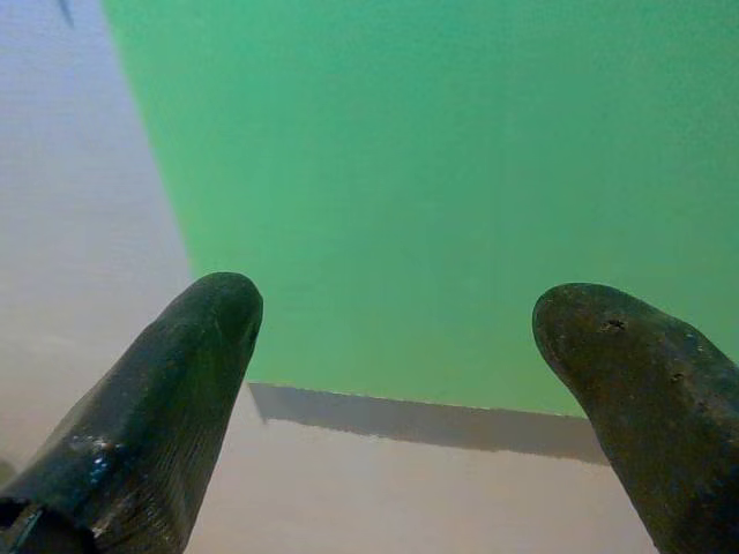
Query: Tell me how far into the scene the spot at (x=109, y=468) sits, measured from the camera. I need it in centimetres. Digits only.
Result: 5.3
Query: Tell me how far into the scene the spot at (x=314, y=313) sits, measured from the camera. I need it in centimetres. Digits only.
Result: 26.0
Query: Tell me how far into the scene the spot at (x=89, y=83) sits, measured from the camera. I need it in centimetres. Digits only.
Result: 23.3
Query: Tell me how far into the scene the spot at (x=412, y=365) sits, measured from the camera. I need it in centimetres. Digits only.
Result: 26.4
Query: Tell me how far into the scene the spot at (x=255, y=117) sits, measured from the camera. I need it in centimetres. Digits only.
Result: 20.7
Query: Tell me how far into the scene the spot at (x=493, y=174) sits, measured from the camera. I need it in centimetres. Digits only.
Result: 19.6
